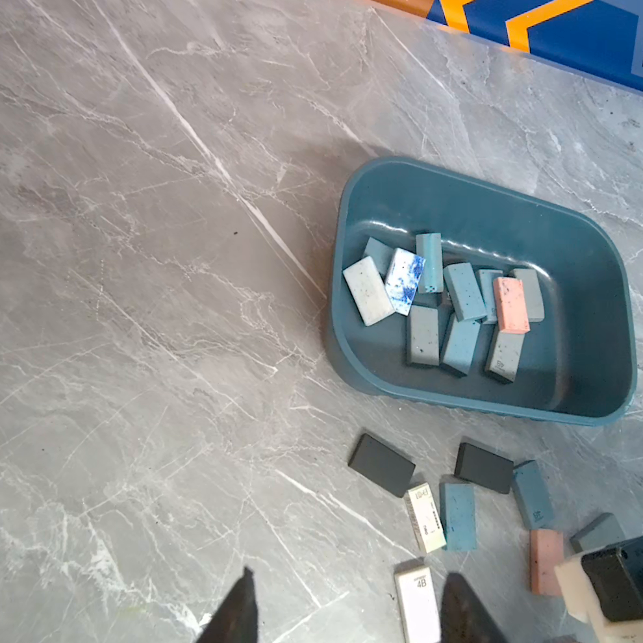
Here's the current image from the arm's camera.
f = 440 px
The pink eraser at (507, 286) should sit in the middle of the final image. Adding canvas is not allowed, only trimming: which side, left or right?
left
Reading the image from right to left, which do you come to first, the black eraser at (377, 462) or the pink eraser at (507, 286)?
the pink eraser
